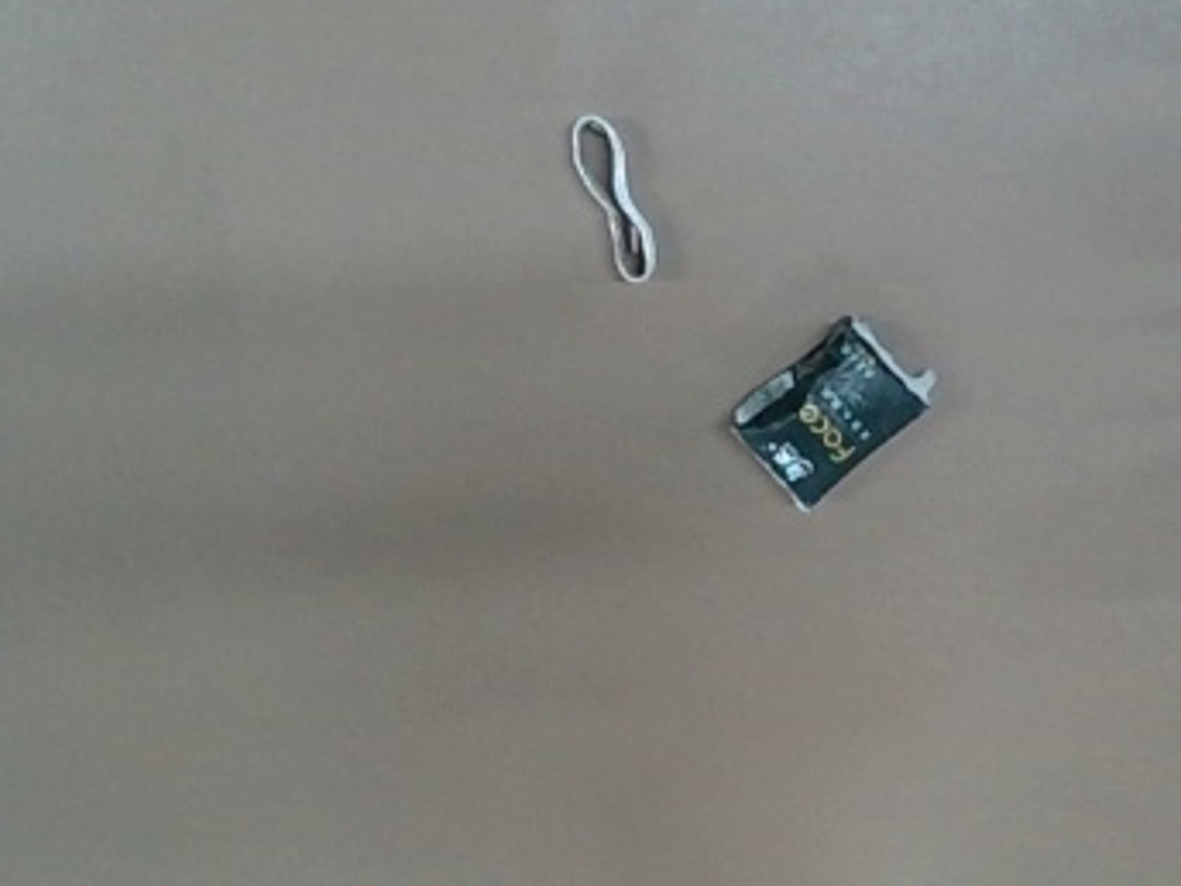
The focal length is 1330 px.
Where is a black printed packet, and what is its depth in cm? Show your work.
Pixel: (822, 413)
Opposite edges: (762, 465), (891, 357)
Size in pixels = sqrt((891 - 762)^2 + (465 - 357)^2) = 168 px
Physical size ≈ 7.7 cm
Depth = focal length * physical size / size in pixels = 1330 * 7.7 / 168 = 61.0 cm
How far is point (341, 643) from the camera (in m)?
0.66
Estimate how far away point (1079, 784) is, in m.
0.68
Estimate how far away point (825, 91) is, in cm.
58.5
